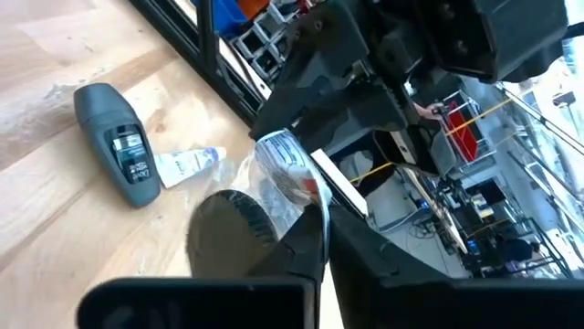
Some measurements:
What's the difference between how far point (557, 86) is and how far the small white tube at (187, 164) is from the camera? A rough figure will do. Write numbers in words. three hundred seventy-six centimetres
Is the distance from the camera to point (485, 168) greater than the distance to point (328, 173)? yes
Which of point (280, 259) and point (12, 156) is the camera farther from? point (12, 156)
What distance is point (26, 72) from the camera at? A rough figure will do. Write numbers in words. twenty-five centimetres
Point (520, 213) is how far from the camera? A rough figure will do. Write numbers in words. four hundred sixty-one centimetres
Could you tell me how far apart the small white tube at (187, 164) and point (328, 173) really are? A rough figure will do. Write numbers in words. thirty-seven centimetres
